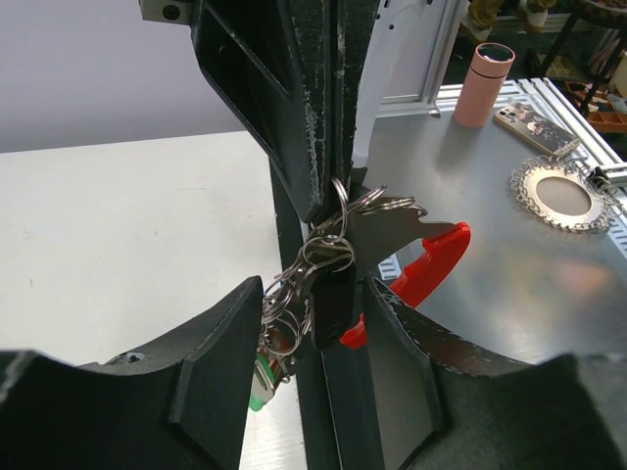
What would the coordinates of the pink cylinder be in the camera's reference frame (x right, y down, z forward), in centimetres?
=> (29.9, -30.6, 64.0)
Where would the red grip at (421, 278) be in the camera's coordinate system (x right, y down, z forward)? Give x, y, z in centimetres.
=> (5.2, 1.8, 18.7)
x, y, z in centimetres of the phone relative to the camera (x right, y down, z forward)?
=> (39.1, -23.7, 73.0)
